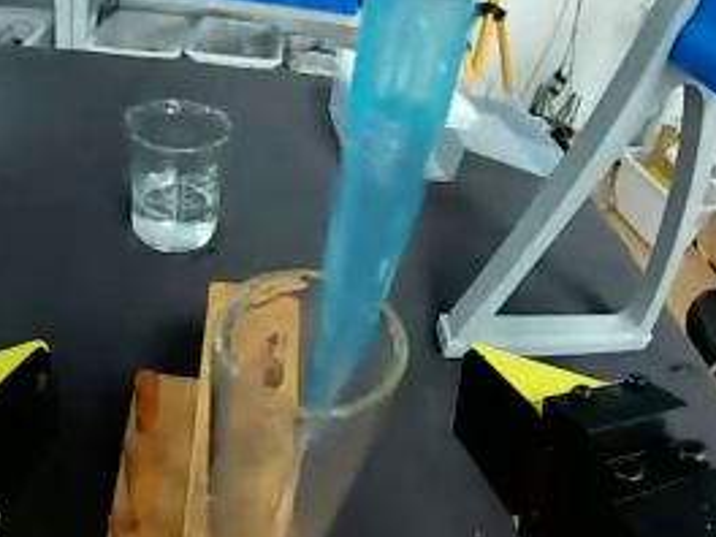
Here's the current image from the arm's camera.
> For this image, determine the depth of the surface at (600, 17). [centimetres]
The depth is 233.3 centimetres.
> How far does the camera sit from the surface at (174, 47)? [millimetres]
About 1757 millimetres from the camera.
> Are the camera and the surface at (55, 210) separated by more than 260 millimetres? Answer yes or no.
Yes.
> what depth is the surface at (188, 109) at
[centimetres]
35.1 centimetres or so.
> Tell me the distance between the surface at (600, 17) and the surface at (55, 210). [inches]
I get 103.9 inches.
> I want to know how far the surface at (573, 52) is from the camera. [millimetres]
The depth is 2364 millimetres.
